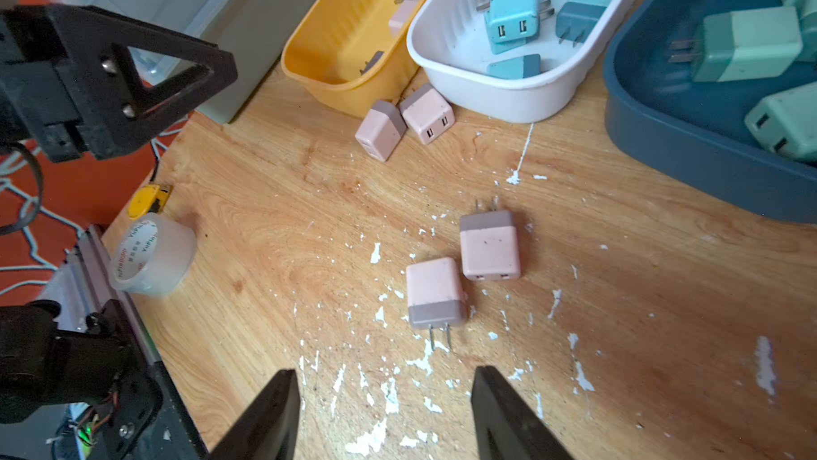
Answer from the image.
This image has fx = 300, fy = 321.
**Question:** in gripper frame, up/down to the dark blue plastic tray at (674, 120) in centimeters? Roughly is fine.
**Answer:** 5 centimetres up.

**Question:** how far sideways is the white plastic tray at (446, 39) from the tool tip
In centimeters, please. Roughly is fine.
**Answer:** 7 centimetres right.

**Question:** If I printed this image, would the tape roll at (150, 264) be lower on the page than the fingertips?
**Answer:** No.

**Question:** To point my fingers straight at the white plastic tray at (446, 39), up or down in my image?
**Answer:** Up.

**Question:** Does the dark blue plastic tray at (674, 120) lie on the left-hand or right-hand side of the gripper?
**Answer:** Right.

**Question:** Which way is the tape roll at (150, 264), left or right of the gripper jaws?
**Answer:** Left.

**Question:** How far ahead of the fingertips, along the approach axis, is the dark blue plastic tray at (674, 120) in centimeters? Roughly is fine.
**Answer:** 12 centimetres.

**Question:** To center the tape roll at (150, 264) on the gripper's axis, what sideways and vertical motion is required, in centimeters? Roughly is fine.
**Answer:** 28 centimetres left; 13 centimetres down.

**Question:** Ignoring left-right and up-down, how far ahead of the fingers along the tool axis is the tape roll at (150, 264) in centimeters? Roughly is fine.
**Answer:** 23 centimetres.

